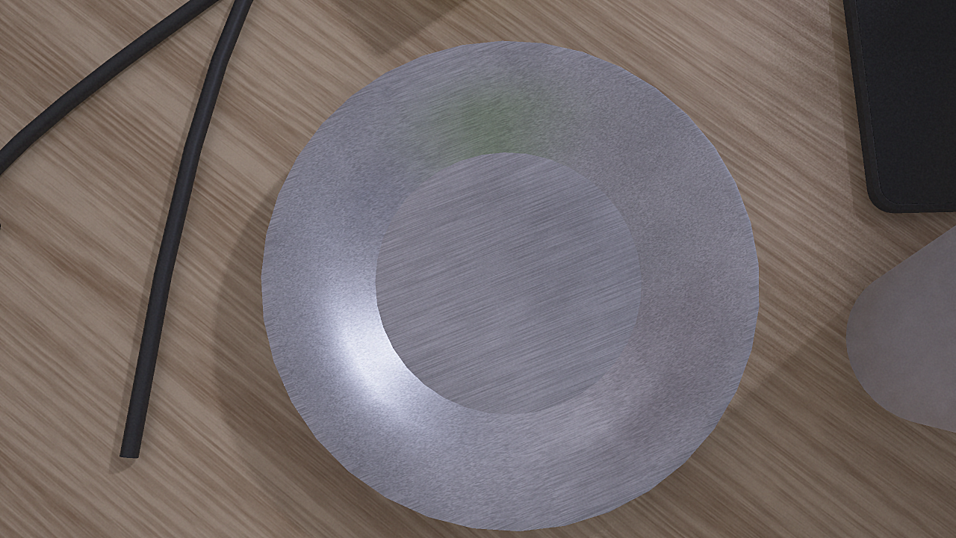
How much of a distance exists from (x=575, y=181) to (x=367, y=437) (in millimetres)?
130

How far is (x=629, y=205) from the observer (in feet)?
1.00

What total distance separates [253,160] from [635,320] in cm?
17.0

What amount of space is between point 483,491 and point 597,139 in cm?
14.4

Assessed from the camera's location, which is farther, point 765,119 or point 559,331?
point 765,119

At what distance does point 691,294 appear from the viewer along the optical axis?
11.52 inches

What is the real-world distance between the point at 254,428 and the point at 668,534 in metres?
0.16

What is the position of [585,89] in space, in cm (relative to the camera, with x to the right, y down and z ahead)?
(4.3, -7.2, 30.3)

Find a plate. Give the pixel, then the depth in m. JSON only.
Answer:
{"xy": [510, 285], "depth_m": 0.301}

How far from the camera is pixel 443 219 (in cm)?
30.7

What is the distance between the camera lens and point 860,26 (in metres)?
0.32

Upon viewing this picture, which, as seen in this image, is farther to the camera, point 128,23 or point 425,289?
point 128,23

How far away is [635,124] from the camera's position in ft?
0.99

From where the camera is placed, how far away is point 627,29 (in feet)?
1.07

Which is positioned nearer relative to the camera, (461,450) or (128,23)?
(461,450)

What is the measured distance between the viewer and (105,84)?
1.059 feet

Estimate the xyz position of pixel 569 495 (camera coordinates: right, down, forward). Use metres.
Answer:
(0.033, 0.081, 0.271)

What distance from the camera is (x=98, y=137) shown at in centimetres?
31.8
